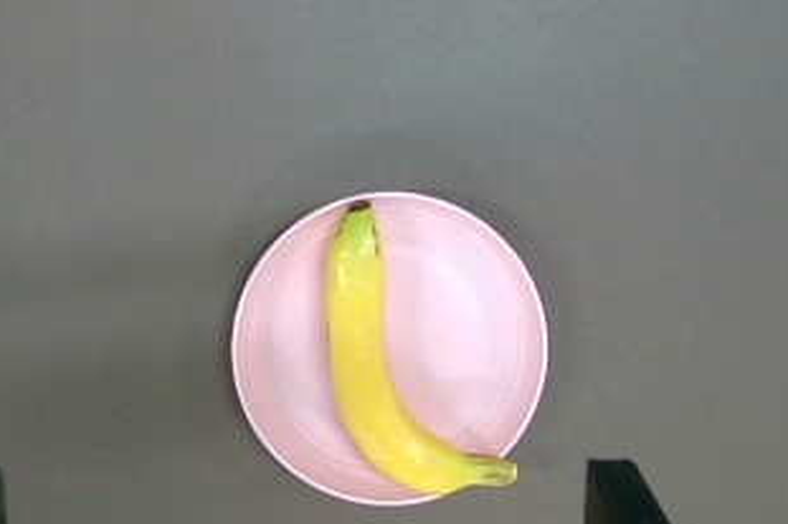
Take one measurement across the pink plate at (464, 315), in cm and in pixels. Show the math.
Physical span ≈ 19.8 cm
Opposite edges: (252, 427), (524, 264)
Apparent span = √((524 - 252)² + (427 - 264)²) = 317 px
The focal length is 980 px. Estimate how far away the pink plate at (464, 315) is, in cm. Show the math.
Depth = focal length · physical span / apparent span = 980 · 19.8 / 317 = 61.2 cm
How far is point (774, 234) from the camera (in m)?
0.63
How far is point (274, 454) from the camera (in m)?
0.61
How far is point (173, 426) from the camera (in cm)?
63.1
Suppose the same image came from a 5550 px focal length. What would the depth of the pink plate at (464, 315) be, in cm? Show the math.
Depth = focal length · physical span / apparent span = 5550 · 19.8 / 317 = 346.7 cm
